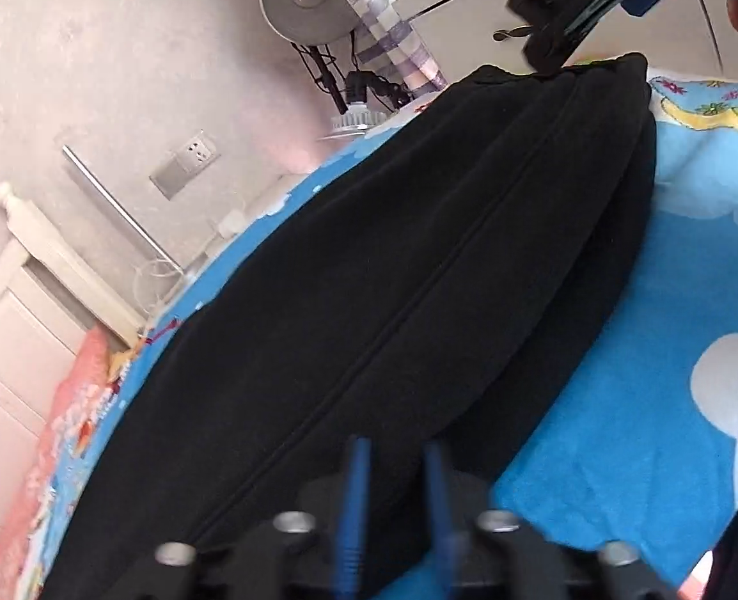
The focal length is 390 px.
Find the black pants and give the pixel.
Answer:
(375, 287)

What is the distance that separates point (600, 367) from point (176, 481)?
0.667 feet

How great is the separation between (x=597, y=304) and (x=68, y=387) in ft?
3.114

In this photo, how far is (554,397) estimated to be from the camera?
112 mm

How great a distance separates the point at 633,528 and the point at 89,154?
1.114m

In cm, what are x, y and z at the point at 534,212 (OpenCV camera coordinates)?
(6.3, -3.5, 14.2)

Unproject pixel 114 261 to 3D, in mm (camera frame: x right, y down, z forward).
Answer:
(-646, -116, 862)

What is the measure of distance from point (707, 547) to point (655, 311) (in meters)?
0.083

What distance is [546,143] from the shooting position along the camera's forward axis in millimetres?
168

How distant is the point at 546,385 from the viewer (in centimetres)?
11.3

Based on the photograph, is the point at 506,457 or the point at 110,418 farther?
the point at 110,418

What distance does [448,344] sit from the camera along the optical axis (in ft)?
0.411

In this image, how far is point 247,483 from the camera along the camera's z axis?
0.138 metres

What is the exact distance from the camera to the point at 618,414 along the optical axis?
0.318 feet

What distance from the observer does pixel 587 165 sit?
145 mm

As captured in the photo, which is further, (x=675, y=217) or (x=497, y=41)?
(x=497, y=41)

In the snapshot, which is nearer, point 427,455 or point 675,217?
point 427,455

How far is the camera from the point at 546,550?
0.058 meters
